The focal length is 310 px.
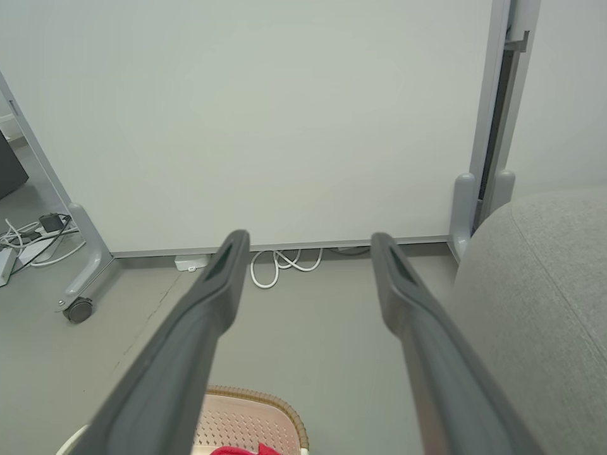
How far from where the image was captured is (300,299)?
0.75 meters

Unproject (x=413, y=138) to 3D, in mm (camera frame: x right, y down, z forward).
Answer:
(223, -181, 620)

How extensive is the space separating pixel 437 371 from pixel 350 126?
0.61 m

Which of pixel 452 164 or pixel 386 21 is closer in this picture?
pixel 386 21

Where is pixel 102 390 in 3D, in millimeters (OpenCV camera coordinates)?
(-399, 325, 609)

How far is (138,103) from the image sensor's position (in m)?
0.64

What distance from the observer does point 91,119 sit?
0.67m

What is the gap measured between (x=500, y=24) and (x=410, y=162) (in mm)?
278

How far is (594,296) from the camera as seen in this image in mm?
235

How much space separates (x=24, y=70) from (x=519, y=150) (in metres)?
1.03

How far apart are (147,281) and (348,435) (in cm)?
67.3

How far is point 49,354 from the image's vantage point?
71.5cm

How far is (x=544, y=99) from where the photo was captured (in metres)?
0.55

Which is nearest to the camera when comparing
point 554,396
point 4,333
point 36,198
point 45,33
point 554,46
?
point 554,396

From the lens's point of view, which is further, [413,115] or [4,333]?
[4,333]

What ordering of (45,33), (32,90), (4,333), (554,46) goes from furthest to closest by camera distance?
(4,333)
(32,90)
(45,33)
(554,46)

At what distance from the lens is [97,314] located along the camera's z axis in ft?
2.62

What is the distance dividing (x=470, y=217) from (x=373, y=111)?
344 millimetres

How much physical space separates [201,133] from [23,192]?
1.77 m

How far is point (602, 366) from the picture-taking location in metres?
0.20

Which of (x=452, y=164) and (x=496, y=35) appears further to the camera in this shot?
(x=452, y=164)

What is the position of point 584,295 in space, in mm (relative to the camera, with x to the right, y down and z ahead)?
(232, 56, 241)

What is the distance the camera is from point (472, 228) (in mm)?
731
